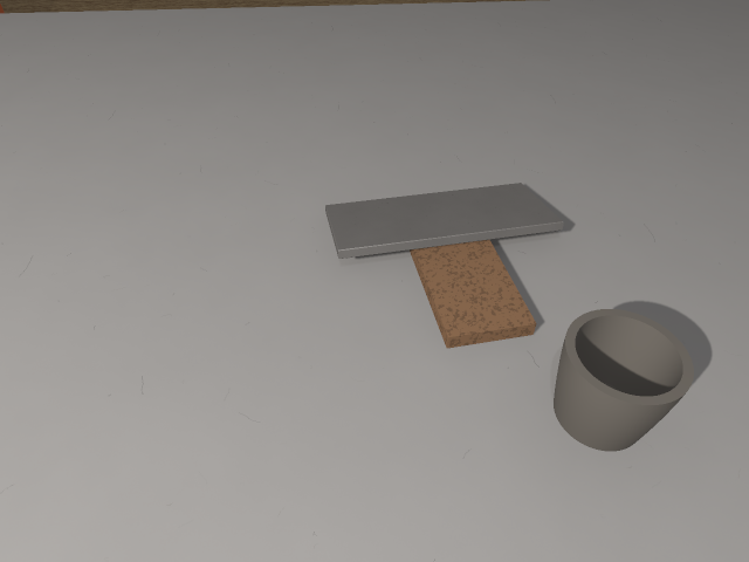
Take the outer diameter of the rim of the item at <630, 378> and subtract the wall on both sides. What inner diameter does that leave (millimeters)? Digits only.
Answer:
48
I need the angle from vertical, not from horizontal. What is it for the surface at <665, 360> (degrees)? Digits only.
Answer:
5
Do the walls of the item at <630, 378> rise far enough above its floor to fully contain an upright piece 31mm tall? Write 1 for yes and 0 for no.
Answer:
1
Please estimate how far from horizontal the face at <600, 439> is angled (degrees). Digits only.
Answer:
82
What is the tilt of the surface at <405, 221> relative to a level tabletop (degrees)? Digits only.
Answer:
10
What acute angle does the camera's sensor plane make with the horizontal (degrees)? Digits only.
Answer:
46
